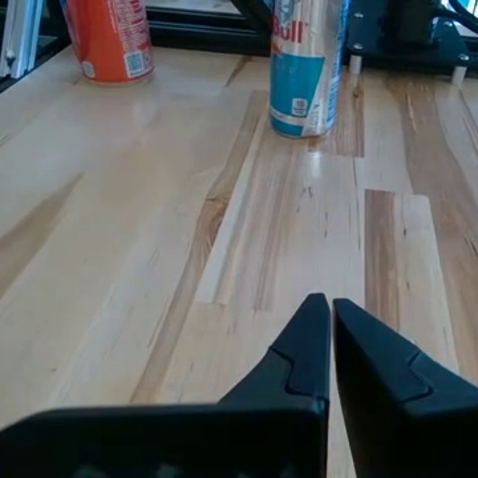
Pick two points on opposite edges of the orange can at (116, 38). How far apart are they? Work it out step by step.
Physical size ≈ 6.1 cm
Edges: (74, 44), (148, 35)
Apparent size = √((148 − 74)² + (44 − 35)²) = 75 px
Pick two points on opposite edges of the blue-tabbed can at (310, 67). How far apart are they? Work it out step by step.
Physical size ≈ 4.9 cm
Edges: (271, 65), (339, 69)
Apparent size = √((339 − 271)² + (69 − 65)²) = 68 px
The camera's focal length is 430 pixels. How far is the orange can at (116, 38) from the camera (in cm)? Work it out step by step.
Distance = focal length × physical size ÷ apparent size = 430 × 6.1 ÷ 75 = 35.0 cm
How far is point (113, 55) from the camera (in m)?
0.367
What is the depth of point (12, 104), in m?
0.357
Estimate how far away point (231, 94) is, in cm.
39.2
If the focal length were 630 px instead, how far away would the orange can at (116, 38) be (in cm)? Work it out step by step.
Distance = focal length × physical size ÷ apparent size = 630 × 6.1 ÷ 75 = 51.2 cm
